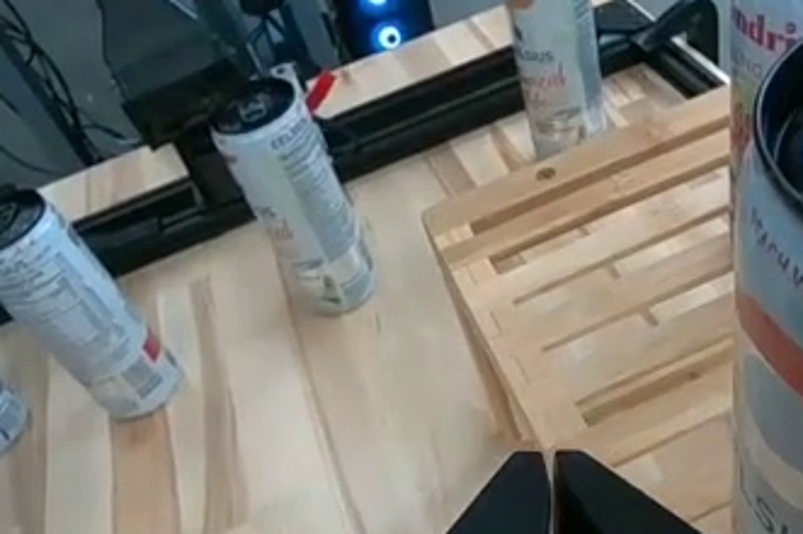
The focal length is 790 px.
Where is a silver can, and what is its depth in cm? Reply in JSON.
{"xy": [265, 132], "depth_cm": 44.2}
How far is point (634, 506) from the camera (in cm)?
8.5
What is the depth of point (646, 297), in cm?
28.0
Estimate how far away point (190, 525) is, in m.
0.467
